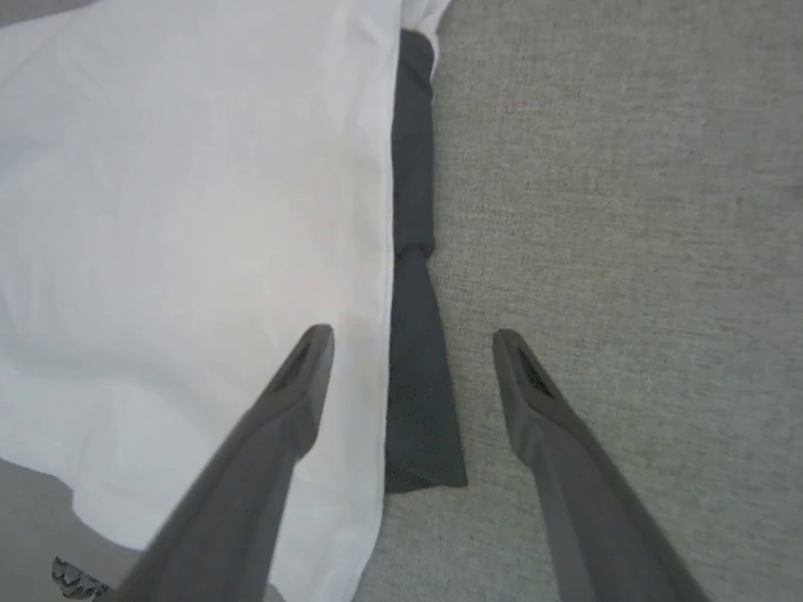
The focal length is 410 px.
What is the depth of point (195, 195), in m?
0.15
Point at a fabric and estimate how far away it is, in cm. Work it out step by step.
Location: (424, 448)
Edge pixels: (426, 36), (426, 487)
Size in pixels = 487 − 36 = 451 px
Actual size ≈ 13.0 cm
Depth = focal length × actual size / size in pixels = 410 × 13.0 / 451 = 11.8 cm
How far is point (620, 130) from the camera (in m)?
0.10
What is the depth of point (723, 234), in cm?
9.3
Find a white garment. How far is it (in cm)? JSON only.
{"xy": [126, 168], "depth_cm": 16.0}
